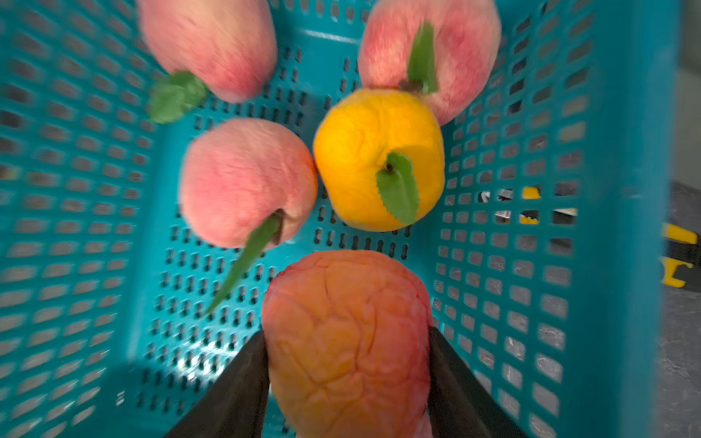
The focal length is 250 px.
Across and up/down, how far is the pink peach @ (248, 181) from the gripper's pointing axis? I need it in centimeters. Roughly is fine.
left 4 centimeters and up 5 centimeters
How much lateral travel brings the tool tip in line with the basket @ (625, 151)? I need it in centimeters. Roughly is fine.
right 9 centimeters
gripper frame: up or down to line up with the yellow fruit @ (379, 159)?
up
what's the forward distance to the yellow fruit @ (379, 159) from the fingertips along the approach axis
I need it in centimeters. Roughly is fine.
roughly 6 centimeters
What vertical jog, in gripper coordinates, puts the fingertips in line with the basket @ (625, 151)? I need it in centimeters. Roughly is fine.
up 7 centimeters
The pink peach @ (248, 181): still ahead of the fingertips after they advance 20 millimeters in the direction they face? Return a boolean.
true
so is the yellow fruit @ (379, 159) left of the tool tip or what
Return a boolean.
false
